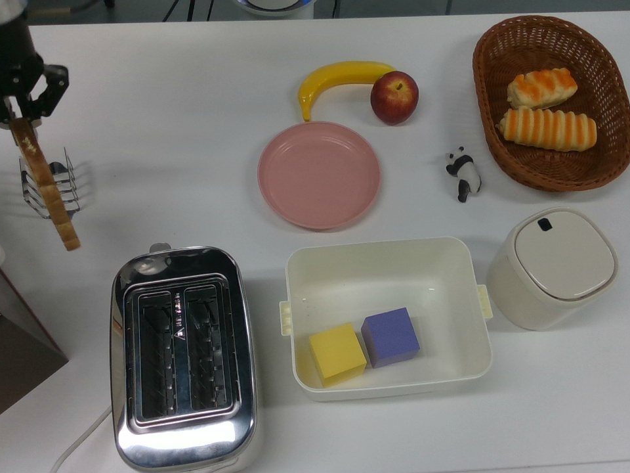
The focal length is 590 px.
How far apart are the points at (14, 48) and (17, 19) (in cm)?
2.9
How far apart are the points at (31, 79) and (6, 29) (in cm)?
7.9
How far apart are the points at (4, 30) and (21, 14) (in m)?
0.04
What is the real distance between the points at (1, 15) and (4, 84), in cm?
10.4
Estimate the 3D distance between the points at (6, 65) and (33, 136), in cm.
12.3
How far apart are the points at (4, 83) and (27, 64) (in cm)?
3.6
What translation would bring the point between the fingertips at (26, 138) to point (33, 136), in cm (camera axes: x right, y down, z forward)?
1.5, -0.1, -1.4
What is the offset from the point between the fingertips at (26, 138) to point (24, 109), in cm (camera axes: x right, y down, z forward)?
2.2, -2.6, -4.8
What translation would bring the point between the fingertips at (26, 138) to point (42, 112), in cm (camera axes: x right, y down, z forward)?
3.8, -2.5, -3.9
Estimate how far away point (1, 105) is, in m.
0.65
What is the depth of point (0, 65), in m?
0.59
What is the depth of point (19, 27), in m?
0.58
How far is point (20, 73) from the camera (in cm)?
63.2
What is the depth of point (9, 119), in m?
0.67
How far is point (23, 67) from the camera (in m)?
0.63
